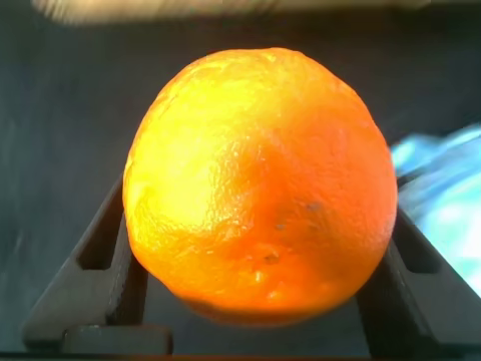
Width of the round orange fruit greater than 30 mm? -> Yes.
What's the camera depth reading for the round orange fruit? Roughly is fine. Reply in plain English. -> The round orange fruit is at a depth of 61 mm.
